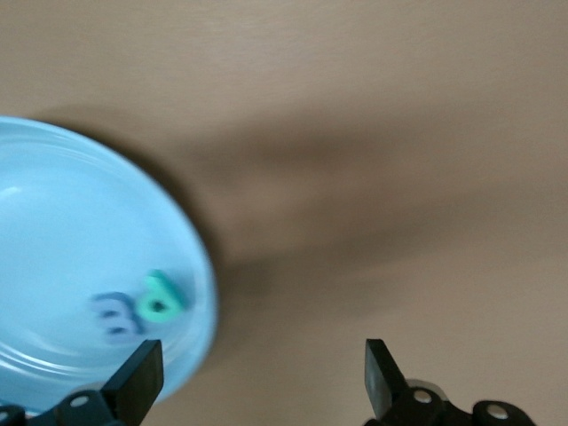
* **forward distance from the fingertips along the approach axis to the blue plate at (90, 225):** 42 millimetres
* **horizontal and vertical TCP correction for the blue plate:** Left 106 millimetres, up 53 millimetres
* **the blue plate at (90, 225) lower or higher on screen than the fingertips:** Higher
